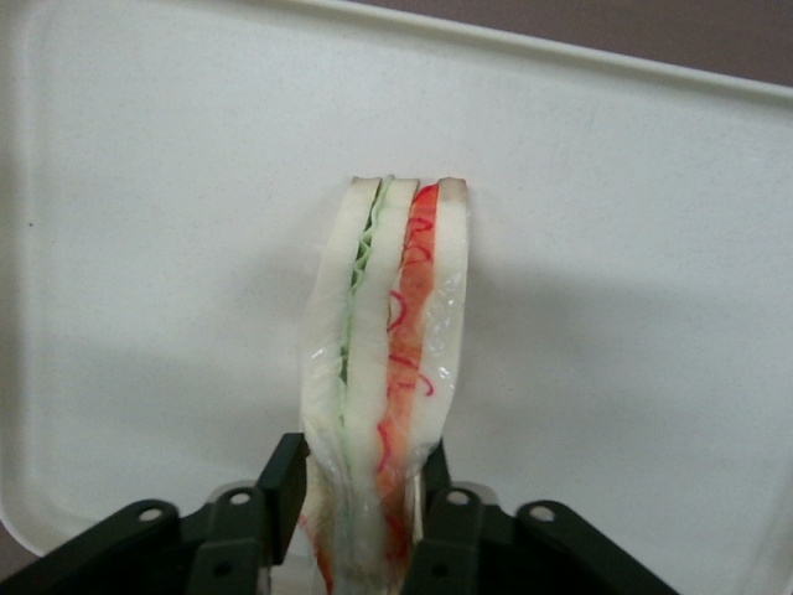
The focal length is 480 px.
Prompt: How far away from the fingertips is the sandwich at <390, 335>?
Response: 48 millimeters

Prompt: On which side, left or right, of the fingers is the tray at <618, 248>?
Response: Right

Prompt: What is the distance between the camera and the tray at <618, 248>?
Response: 197 millimeters

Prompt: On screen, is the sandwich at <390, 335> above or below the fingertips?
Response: Above

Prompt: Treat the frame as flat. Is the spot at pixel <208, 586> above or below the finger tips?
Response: Below

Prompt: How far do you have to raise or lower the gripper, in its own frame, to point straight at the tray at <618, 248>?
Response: 69 millimeters up

